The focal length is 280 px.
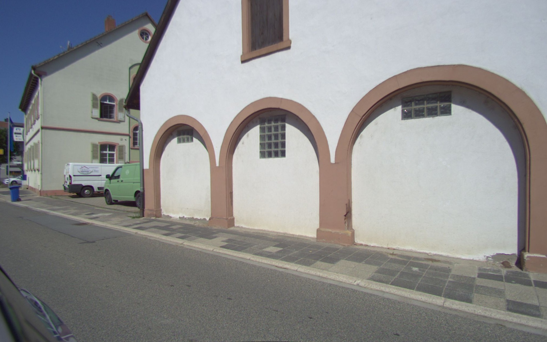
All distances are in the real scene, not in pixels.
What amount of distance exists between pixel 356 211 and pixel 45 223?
9.53m

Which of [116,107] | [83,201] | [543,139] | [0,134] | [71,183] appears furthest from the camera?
[0,134]

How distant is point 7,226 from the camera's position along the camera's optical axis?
8656 millimetres

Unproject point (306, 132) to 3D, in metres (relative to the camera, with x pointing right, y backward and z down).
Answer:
(0.85, -6.51, -0.83)

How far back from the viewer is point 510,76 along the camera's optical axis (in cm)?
427

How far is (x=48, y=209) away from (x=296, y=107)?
13233 millimetres

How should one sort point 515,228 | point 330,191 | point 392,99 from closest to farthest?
point 515,228, point 392,99, point 330,191

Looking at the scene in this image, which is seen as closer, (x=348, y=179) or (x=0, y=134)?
(x=348, y=179)

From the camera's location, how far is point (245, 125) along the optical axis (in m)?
7.48

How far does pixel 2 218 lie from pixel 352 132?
12682mm

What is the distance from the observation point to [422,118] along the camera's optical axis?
16.9 feet

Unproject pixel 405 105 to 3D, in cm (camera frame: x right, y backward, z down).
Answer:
(258, -537, -119)

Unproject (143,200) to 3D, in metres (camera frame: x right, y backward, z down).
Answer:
(-5.23, -11.83, 1.24)

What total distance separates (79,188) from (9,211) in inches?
216

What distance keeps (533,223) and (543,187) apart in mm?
599

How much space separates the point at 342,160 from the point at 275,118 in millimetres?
2153

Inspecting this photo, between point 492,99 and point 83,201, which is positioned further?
point 83,201

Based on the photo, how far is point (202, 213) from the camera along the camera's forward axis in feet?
27.8

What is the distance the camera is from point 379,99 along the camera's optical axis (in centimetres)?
535

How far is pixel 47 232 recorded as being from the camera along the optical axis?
25.1ft

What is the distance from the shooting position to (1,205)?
49.8ft

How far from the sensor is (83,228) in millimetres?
8457

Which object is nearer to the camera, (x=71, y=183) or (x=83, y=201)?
(x=83, y=201)
